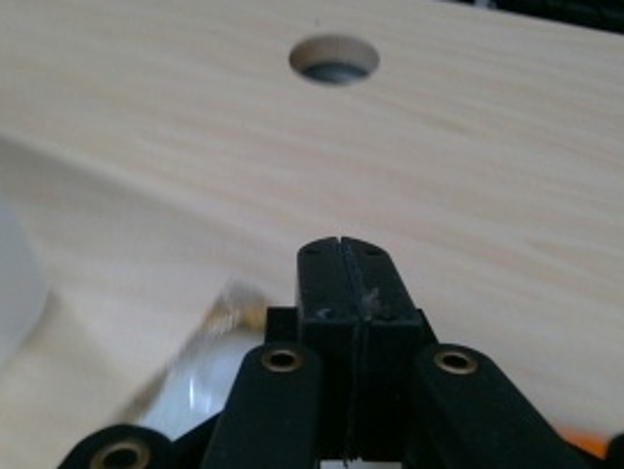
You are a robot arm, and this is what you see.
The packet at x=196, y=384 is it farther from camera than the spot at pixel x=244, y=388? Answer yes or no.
yes
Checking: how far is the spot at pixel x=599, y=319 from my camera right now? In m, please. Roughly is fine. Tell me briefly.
I'd say 0.18 m.
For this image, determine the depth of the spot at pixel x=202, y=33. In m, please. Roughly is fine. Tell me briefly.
Roughly 0.29 m from the viewpoint.
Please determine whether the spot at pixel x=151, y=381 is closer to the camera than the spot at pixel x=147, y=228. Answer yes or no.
yes
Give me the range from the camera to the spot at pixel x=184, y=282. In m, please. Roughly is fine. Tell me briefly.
It's about 0.19 m away.
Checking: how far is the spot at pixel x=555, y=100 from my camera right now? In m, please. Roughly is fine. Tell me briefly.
Its depth is about 0.26 m.
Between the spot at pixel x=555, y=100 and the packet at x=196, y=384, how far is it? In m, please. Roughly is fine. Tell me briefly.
About 0.22 m.
